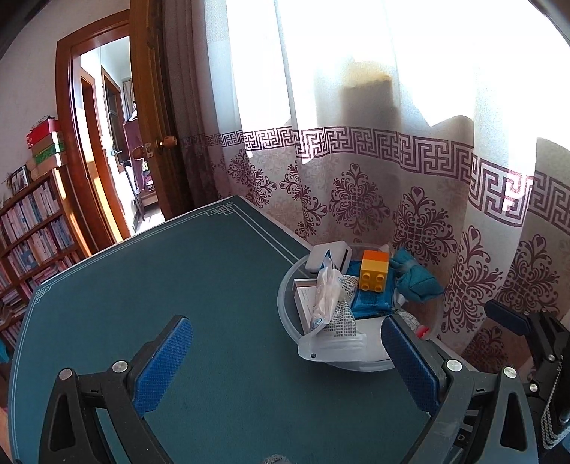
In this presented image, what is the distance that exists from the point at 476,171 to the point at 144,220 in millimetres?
3445

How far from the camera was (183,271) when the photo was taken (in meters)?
0.412

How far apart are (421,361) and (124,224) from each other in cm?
289.1

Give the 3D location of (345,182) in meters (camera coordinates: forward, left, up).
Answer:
(0.420, -0.113, 0.095)

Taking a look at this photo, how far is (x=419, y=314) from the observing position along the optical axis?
25.2cm

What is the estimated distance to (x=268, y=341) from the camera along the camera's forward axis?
0.273 metres

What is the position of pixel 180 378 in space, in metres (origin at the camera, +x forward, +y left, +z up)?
(0.226, 0.134, -0.181)

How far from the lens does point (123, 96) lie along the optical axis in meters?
3.056

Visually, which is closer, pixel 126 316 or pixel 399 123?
pixel 399 123

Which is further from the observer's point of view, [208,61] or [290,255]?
[208,61]

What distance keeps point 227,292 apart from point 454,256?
35.3cm

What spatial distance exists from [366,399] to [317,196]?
31.4cm

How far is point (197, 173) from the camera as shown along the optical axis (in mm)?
1061

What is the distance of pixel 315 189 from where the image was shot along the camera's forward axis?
15.12 inches

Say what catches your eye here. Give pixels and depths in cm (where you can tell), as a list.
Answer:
- clear bowl (287, 297)
- open wooden door (152, 98): 69.1 cm
- white plastic packet (326, 297): 24.0 cm
- teal cloth (418, 282): 24.8 cm
- white box (320, 250)
- bookshelf (28, 226)

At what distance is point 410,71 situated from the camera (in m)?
0.204

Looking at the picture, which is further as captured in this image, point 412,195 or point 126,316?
point 126,316

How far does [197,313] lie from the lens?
0.321 metres
